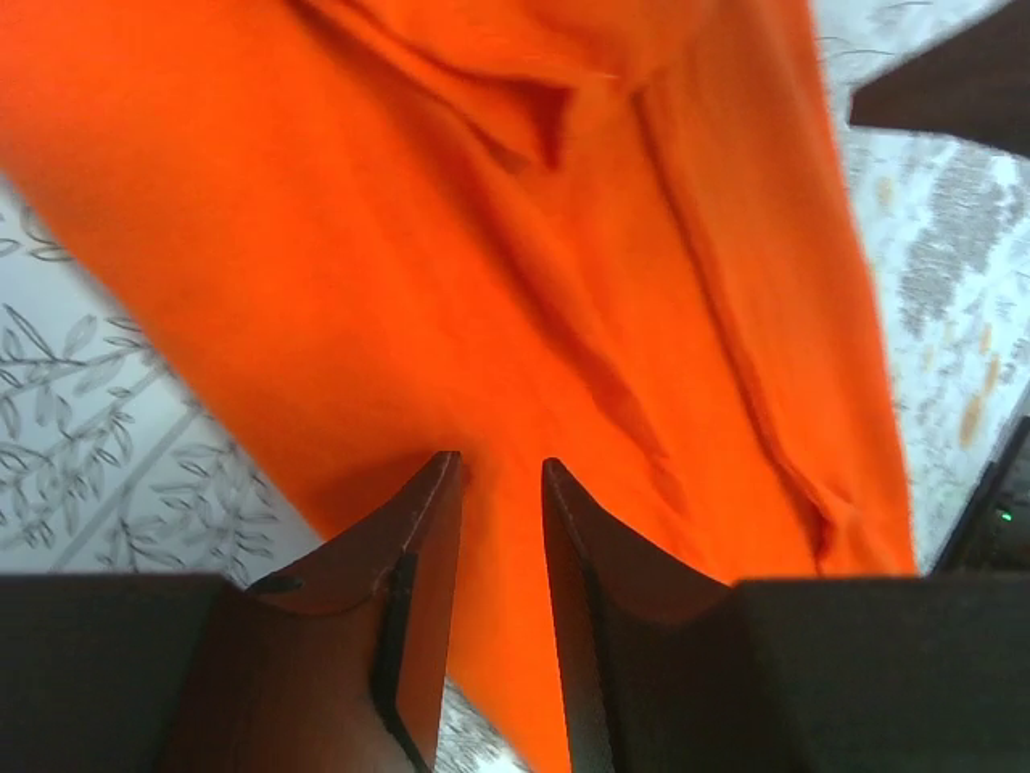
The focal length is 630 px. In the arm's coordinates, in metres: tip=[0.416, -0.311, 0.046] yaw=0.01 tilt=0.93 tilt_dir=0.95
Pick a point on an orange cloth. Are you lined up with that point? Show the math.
Orange cloth: at (506, 232)
Where the gripper would land if it went straight down: (458, 454)
Offset right in the picture ≈ 0.013 m
Offset up in the picture ≈ 0.056 m
Picture right, in the arm's axes = (cos(yaw), sin(yaw)) = (cos(0.01), sin(0.01)) = (1.000, 0.010)
Picture up, in the arm's axes = (-sin(yaw), cos(yaw)) = (-0.010, 1.000)
Move = offset right × picture right + offset up × picture up = 0.013 × (1.000, 0.010) + 0.056 × (-0.010, 1.000) = (0.012, 0.056) m
Goal = tip + move = (0.416, -0.311) + (0.012, 0.056) = (0.428, -0.255) m
Length of the move = √(0.012² + 0.056²) = 0.057 m
Lined up (within 0.02 m)? 0.057 ≥ 0.02, so no
